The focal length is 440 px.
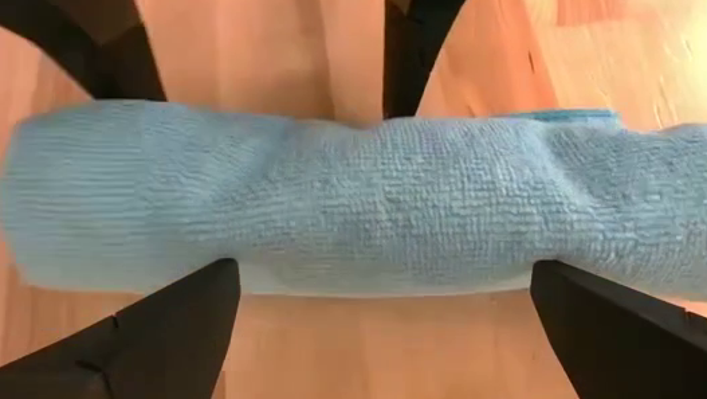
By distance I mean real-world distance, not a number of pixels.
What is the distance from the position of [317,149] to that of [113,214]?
56 millimetres

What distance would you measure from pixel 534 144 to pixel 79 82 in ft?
0.450

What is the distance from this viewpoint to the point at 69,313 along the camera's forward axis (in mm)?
156

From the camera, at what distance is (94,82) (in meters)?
0.136

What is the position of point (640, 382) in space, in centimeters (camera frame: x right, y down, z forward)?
(4.9, 3.1, 7.3)

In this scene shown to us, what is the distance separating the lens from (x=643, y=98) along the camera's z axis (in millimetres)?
181

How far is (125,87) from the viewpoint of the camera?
0.456 ft

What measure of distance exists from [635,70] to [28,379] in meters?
0.225

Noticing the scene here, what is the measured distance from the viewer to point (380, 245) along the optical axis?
4.26 inches

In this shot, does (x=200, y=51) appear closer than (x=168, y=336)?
No

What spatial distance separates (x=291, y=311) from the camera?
0.502 feet

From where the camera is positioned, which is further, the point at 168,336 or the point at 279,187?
the point at 279,187

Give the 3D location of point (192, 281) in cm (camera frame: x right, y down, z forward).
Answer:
(-3.2, 1.7, 8.8)

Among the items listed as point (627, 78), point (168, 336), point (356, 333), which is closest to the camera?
point (168, 336)

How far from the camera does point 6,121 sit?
0.192 metres

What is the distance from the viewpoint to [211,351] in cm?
8.8

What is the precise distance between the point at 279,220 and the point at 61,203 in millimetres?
58

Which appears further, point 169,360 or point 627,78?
point 627,78

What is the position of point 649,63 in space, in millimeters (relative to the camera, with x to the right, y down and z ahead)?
(131, -60, 188)

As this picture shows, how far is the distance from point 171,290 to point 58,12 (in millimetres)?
85

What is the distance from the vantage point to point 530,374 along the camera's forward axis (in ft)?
0.464

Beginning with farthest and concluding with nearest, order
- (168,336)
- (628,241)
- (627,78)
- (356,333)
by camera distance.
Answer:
(627,78) → (356,333) → (628,241) → (168,336)

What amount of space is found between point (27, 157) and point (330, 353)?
0.348 feet
